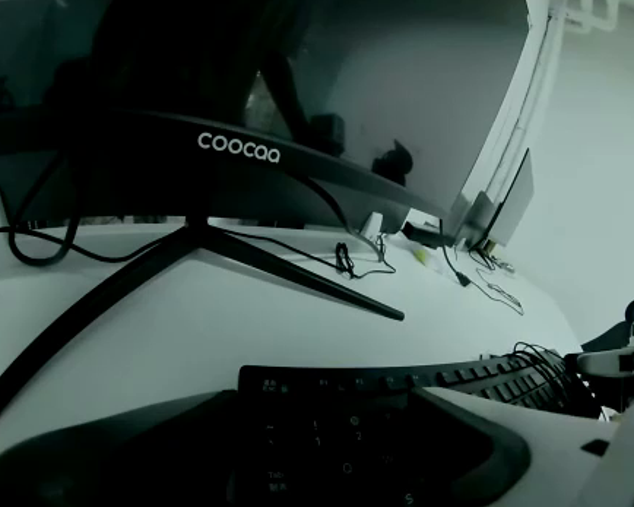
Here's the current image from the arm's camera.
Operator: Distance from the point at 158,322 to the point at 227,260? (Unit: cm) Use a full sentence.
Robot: distance from the point at 227,260 to the point at 158,322 is roughly 9.5 centimeters
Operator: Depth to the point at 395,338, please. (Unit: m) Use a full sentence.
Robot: The point at 395,338 sits 0.180 meters from the camera.
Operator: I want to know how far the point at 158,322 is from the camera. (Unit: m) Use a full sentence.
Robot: The distance between the lens and the point at 158,322 is 0.116 meters.
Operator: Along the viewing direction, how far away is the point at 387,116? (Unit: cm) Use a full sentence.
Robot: The depth of the point at 387,116 is 14.5 centimeters.
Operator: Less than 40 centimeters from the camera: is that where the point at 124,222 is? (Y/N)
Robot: Y
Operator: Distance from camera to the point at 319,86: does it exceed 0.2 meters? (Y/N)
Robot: N
